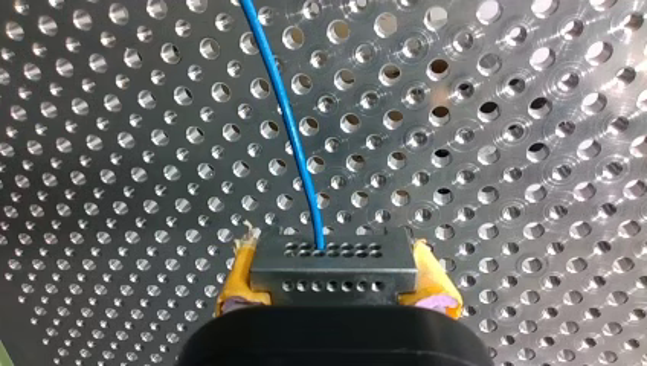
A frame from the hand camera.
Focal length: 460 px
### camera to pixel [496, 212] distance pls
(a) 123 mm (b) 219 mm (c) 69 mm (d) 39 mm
b

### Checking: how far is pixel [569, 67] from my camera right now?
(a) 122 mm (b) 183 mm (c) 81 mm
b

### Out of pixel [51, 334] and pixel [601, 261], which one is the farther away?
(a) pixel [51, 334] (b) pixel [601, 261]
a

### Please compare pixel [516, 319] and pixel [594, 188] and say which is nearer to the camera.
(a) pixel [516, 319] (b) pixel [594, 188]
b

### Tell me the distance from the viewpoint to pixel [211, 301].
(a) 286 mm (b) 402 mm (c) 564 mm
a

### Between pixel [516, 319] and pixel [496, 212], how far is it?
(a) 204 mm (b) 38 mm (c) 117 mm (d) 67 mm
d

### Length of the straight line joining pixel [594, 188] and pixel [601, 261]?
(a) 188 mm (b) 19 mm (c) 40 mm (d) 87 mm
c

